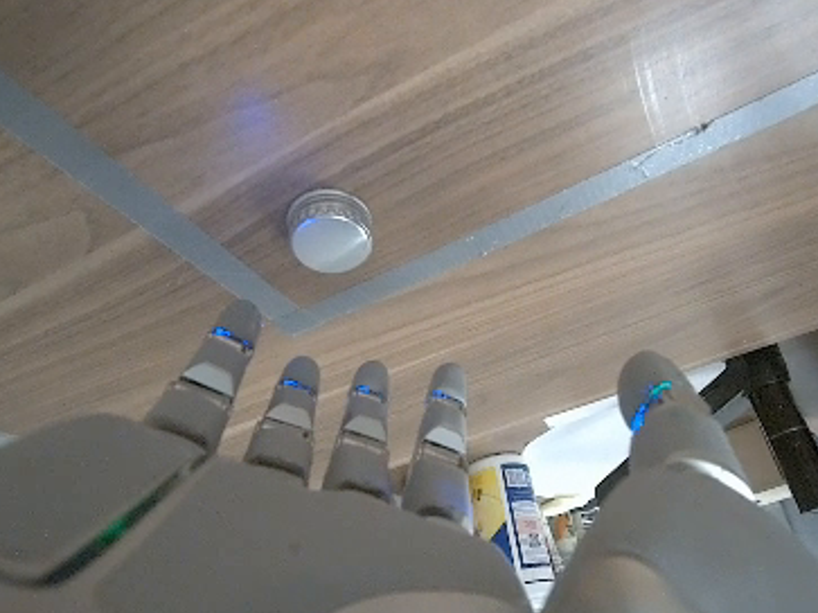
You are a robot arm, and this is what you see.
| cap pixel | (330, 233) |
